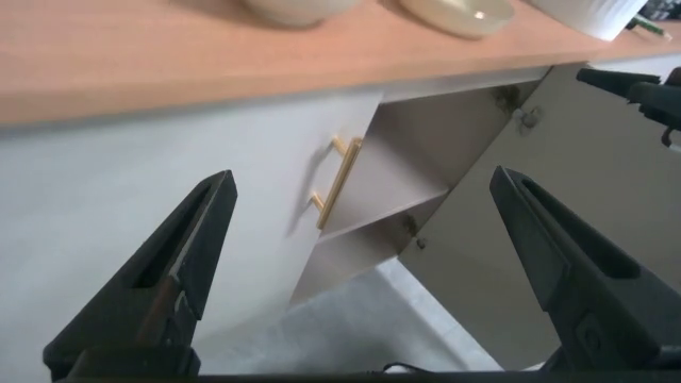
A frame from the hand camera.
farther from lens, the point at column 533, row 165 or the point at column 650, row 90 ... the point at column 533, row 165
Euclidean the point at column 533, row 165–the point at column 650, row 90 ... 47.0 centimetres
